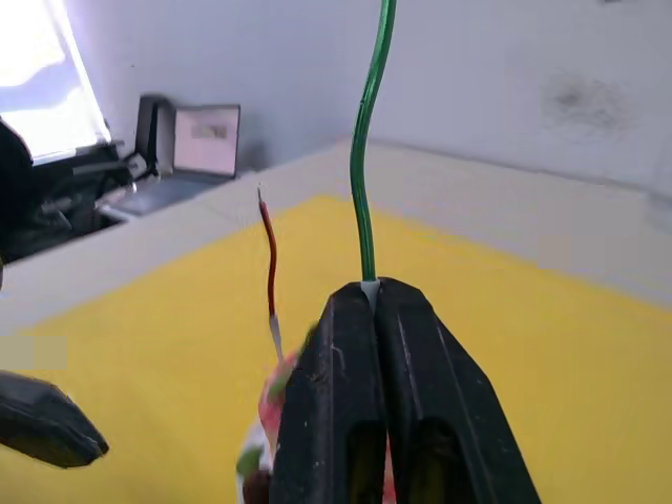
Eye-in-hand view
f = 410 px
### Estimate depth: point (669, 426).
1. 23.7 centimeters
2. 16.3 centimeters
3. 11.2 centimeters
1.

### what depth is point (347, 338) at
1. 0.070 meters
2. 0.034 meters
1.

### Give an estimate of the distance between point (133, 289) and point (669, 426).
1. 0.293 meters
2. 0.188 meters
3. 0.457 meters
3.

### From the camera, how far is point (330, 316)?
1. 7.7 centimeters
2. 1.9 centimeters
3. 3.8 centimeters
1.

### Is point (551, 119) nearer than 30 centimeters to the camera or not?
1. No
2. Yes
1.

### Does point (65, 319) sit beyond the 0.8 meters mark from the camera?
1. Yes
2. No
2.

